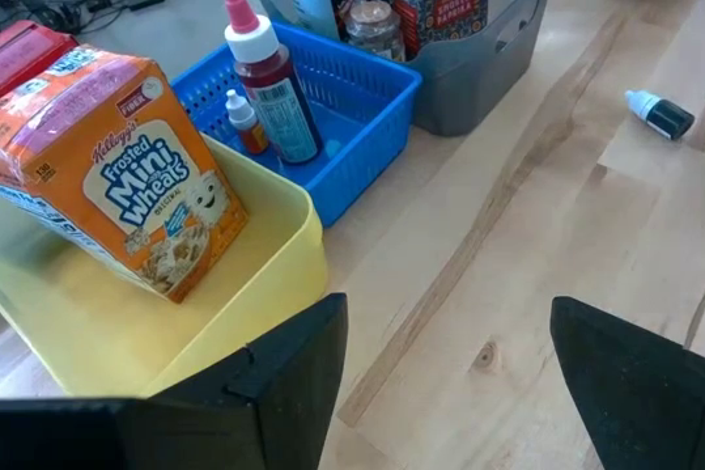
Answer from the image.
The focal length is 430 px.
Prompt: Which way should the wrist camera pan, right or left, to bring the yellow tray @ (148, 341) to the middle of the image?
Response: left

Prompt: Which vertical rule-of-thirds line is the yellow tray @ (148, 341) nearer to: right or left?
Response: left

